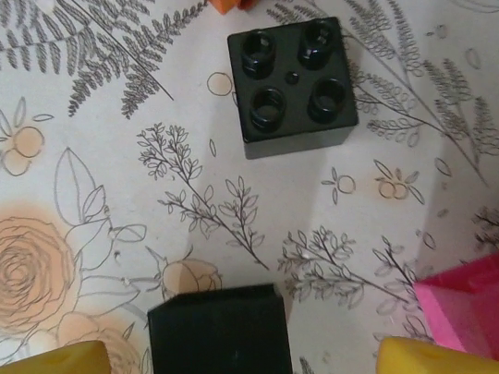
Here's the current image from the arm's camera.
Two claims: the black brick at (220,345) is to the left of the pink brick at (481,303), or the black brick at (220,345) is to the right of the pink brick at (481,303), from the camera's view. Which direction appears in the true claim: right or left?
left
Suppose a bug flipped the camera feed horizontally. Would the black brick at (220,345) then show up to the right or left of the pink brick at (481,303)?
right
